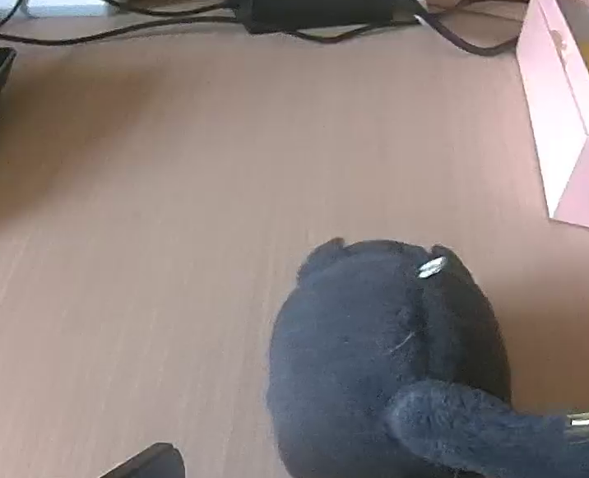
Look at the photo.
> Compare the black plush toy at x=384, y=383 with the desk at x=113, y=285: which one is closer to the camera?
the black plush toy
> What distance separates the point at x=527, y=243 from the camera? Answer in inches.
10.8 inches
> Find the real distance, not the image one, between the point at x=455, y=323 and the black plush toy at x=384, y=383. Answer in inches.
1.0 inches
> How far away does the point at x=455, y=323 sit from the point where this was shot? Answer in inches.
5.7 inches
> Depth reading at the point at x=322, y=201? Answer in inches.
11.3 inches
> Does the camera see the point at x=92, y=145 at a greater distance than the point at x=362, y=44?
no
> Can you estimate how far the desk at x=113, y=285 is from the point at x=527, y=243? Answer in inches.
7.4 inches
